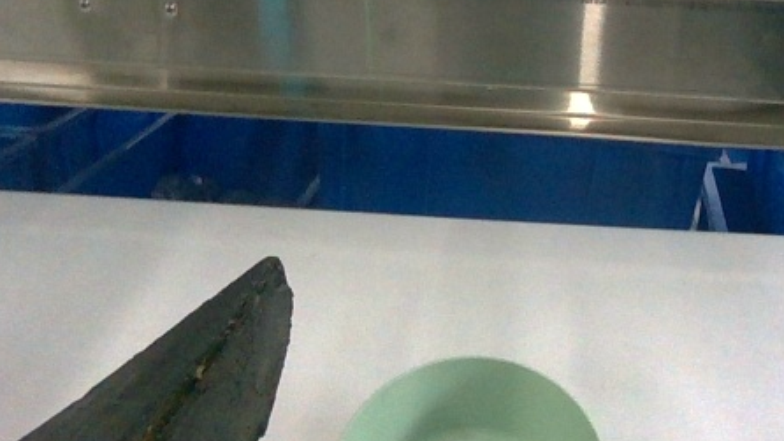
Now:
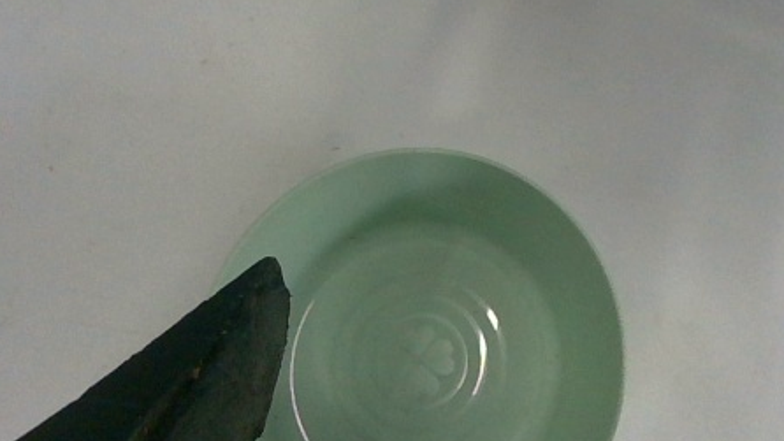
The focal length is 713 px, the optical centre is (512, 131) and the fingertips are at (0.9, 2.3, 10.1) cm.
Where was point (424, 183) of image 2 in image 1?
[441, 392]
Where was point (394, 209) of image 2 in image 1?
[424, 424]
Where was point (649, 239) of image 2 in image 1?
[598, 405]
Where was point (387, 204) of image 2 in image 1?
[419, 421]
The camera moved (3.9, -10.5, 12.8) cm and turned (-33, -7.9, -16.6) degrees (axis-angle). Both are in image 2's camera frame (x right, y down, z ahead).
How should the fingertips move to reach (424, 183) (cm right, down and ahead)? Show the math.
Match in image 1: (441, 392)
Lens distortion: small
With the camera's turn undone = (441, 392) rotated by (33, 7.9, 16.6) degrees = (532, -43)
Shift in y = -43 - 183 = -226 px
Pixels from centre = -43 - 131 = -174 px
Depth = (focal length * move down - pixels from centre * move ahead) / shift = (713 * (-10.5) - (-174) * 12.8) / (-226) = (-7486.5 - (-2227.2)) / (-226) = -5259.3 / (-226) = 23.3 cm
Right of the camera = (x - centre x) * depth / focal length = (424 - 512) * 23.3 / 713 = -2.9 cm
Down from the camera = (y - centre y) * depth / focal length = (183 - 131) * 23.3 / 713 = 1.7 cm
Offset = (right, down, depth) - fingertips = (-2.9, 1.7, 23.3) - (0.9, 2.3, 10.1) = (-3.8, -0.6, 13.2) cm
Between the fingers? no
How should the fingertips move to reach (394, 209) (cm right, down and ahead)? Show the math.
Match in image 1: (424, 424)
Lens distortion: small
With the camera's turn undone = (424, 424) rotated by (33, 7.9, 16.6) degrees = (510, -20)
Shift in y = -20 - 209 = -229 px
Pixels from centre = -20 - 131 = -151 px
Depth = (focal length * move down - pixels from centre * move ahead) / shift = (713 * (-10.5) - (-151) * 12.8) / (-229) = (-7486.5 - (-1932.8)) / (-229) = -5553.7 / (-229) = 24.3 cm
Right of the camera = (x - centre x) * depth / focal length = (394 - 512) * 24.3 / 713 = -4.0 cm
Down from the camera = (y - centre y) * depth / focal length = (209 - 131) * 24.3 / 713 = 2.7 cm
Offset = (right, down, depth) - fingertips = (-4.0, 2.7, 24.3) - (0.9, 2.3, 10.1) = (-4.9, 0.4, 14.2) cm
Between the fingers? no
